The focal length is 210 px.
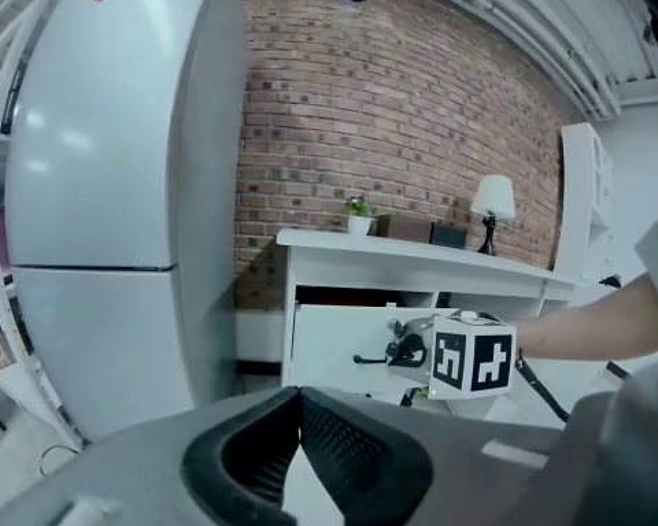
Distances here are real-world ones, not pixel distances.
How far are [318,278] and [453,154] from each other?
3.589ft

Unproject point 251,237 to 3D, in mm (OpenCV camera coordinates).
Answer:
(-334, -116, 863)

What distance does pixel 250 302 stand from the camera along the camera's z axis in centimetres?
91.0

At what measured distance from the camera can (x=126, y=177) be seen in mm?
222

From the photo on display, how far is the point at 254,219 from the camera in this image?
0.85 m

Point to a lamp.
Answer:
(492, 196)

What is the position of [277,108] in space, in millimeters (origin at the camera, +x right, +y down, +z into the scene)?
(-199, -674, 786)

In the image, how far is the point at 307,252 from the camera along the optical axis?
371 mm

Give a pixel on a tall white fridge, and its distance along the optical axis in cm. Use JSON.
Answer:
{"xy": [121, 188], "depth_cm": 22.2}

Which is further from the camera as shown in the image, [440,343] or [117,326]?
[117,326]

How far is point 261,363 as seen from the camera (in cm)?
95.8

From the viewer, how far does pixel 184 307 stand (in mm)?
334

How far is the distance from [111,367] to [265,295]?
2.234 feet

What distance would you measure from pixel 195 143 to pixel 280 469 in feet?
1.62

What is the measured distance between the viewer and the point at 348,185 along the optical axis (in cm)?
91.2

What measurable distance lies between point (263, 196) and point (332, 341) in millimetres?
728

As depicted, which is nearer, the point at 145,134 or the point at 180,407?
the point at 145,134

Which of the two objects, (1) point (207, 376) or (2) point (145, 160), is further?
(1) point (207, 376)

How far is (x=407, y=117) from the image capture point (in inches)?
35.75
